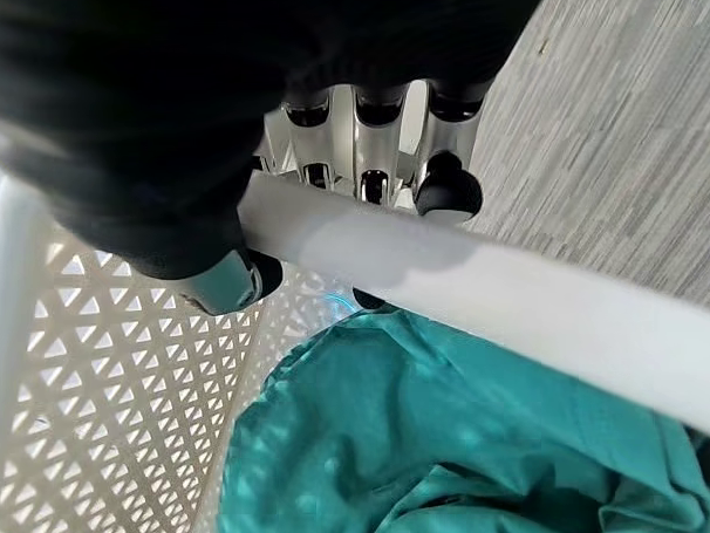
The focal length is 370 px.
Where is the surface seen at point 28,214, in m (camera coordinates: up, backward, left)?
(0.017, -0.116, 0.106)

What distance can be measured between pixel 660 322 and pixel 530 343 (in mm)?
25

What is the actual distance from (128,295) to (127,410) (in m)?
0.052

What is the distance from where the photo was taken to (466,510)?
0.144 m

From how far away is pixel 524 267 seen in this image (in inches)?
3.32

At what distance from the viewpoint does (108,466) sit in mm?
144

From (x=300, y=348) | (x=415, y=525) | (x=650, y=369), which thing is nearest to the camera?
(x=650, y=369)

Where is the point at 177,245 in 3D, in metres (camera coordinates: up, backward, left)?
(0.004, -0.070, 0.034)

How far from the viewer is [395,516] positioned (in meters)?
0.154

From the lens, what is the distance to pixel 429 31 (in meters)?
0.069

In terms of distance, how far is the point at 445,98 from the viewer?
0.336 ft

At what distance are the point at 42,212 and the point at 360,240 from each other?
110mm

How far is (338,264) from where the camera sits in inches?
3.77

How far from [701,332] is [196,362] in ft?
0.592

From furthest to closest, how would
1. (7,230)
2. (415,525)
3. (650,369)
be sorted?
(415,525)
(7,230)
(650,369)

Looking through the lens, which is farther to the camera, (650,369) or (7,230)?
(7,230)

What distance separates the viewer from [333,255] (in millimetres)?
95

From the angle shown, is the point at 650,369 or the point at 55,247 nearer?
the point at 650,369

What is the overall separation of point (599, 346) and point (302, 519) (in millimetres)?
145

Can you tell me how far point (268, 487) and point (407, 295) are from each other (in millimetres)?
137

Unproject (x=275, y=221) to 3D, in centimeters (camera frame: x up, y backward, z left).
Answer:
(1.2, -9.9, 2.1)

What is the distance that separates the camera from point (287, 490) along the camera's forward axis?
166mm

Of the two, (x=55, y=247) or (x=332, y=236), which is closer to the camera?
(x=332, y=236)
